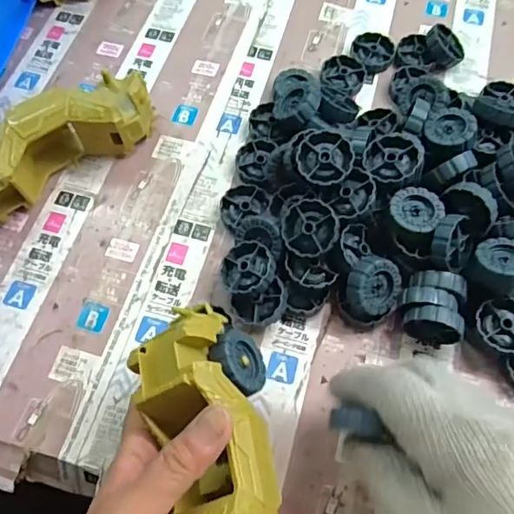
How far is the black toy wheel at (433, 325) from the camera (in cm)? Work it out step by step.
Endpoints: (401, 321), (464, 329)
Physical span ≈ 4.3 cm
Apparent span = √((464 − 401)² + (329 − 321)²) = 64 px
Focal length ≈ 510 px
Depth = focal length × physical span ÷ apparent span = 510 × 4.3 ÷ 64 = 34.3 cm
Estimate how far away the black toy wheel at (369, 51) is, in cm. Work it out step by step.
Endpoints: (349, 53), (394, 53)
Physical span ≈ 4.1 cm
Apparent span = 394 − 349 = 45 px
Depth = focal length × physical span ÷ apparent span = 510 × 4.1 ÷ 45 = 46.5 cm
